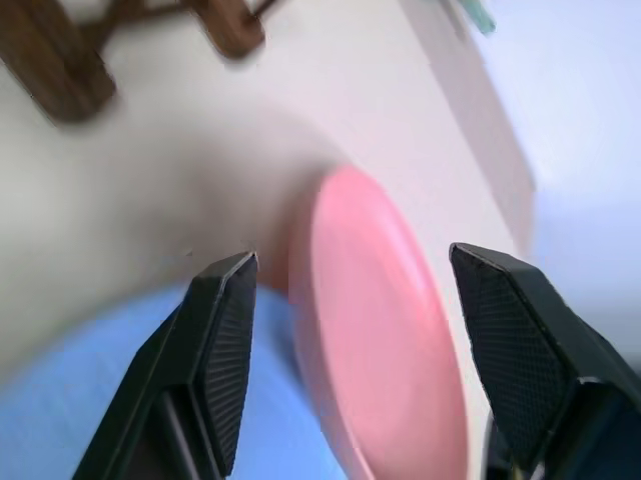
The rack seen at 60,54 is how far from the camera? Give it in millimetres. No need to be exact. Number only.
141
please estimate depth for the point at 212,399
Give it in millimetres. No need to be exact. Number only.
64
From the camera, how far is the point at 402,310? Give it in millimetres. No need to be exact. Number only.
282
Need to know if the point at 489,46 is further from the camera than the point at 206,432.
yes
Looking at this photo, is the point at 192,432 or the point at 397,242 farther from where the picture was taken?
point at 397,242
